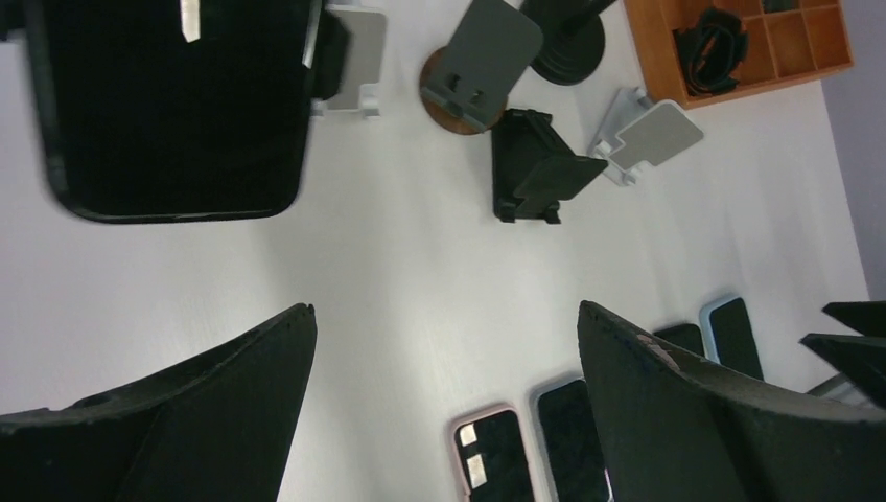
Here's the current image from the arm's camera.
the phone at pixel (487, 438) approach depth from the jaw tips: 5.9 centimeters.
the round-based pole stand at pixel (564, 41) approach depth from the jaw tips: 41.3 centimeters.
forward reach from the gripper tips to the wooden disc at pixel (450, 122): 30.2 centimeters.
the wooden disc at pixel (450, 122) lateral position vs fingertips: 0.5 centimeters to the right.
the phone at pixel (487, 438) offset from gripper (L/R): 3.9 centimeters to the right.
the round-based pole stand at pixel (564, 41) left or right of hand: Right.
